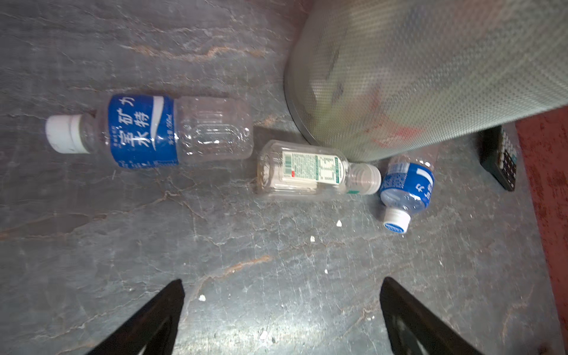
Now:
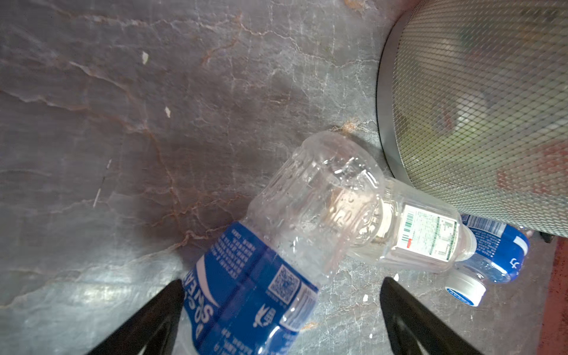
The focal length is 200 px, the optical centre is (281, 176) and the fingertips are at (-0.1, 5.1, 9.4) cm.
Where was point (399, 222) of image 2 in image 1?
[281, 163]
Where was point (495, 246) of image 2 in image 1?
[403, 179]
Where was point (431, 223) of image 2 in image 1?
[309, 159]
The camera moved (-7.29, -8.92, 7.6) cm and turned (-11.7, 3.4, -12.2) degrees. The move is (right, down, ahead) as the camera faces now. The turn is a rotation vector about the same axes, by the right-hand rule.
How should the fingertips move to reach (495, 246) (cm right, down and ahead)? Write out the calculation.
Same point in image 1: (403, 179)
Lens distortion: small
Corrected for the turn = (403, 179) rotated by (11.7, -3.4, 12.2) degrees = (389, 163)
Disparity in x = 389 - 495 = -106 px
Pixels from centre = 389 - 281 = 108 px
Depth = (focal length · move right - pixels from centre · move ahead) / disparity = (200 · (-7.29) - 108 · 7.6) / (-106) = (-1458 - 820.8) / (-106) = -2278.8 / (-106) = 21.5 cm
Right of the camera ≈ 23.1 cm
Down from the camera ≈ 7.1 cm
Offset = (right, down, depth) - fingertips = (23.1, 7.1, 21.5) - (-0.1, 5.1, 9.4) = (23.2, 2.0, 12.1) cm
Between the fingers? no
